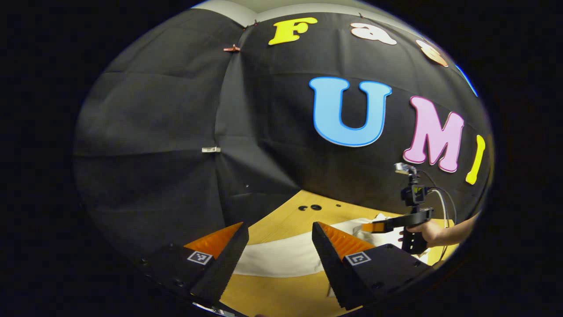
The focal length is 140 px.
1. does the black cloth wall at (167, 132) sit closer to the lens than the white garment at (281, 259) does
No
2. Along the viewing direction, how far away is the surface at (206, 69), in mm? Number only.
465
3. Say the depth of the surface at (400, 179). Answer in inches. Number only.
17.4
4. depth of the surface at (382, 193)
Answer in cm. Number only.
51.4
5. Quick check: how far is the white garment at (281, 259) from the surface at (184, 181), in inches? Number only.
21.4
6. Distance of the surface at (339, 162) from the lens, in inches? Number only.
22.8
